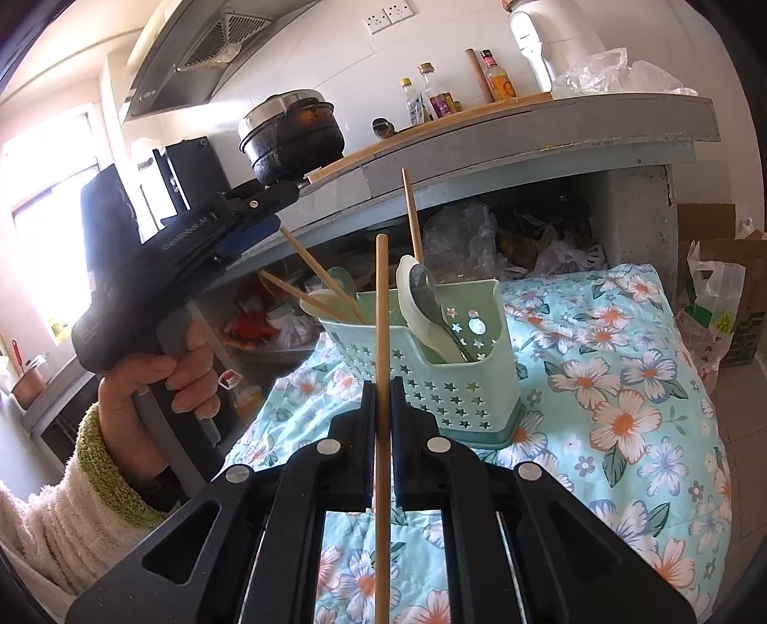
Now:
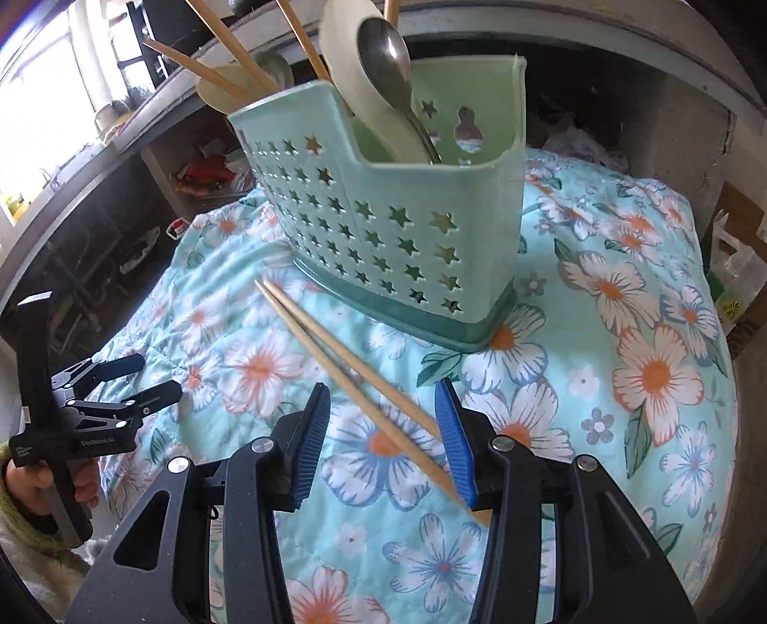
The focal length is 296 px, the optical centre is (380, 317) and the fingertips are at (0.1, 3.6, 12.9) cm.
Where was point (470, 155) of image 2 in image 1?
[479, 336]
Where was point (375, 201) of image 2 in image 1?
[436, 381]
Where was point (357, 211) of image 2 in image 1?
[425, 386]
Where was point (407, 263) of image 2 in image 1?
[456, 408]
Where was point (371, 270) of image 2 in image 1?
[435, 415]
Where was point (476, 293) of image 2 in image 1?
[497, 415]
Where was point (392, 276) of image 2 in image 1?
[448, 416]
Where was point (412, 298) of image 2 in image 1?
[462, 425]
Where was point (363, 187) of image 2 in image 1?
[429, 376]
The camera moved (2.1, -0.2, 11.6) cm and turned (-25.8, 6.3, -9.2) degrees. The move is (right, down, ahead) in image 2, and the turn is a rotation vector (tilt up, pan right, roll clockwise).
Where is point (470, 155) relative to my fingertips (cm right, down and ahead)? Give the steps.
Same point in image 1: (479, 336)
Lens distortion: too large to triangulate
Depth ≈ 13.0 cm
Right of the camera ≈ 4.6 cm
Down from the camera ≈ -8.3 cm
From the fingertips = (right, down, depth) − fingertips = (4.6, -8.3, 13.0) − (0.1, 3.6, 12.9) = (4.5, -11.9, 0.1) cm
Between the fingers? no
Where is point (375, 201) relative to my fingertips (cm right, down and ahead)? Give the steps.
Same point in image 1: (436, 381)
Lens distortion: too large to triangulate
Depth ≈ 11.6 cm
Right of the camera ≈ -0.2 cm
Down from the camera ≈ -4.8 cm
From the fingertips = (right, down, depth) − fingertips = (-0.2, -4.8, 11.6) − (0.1, 3.6, 12.9) = (-0.3, -8.4, -1.3) cm
Between the fingers? no
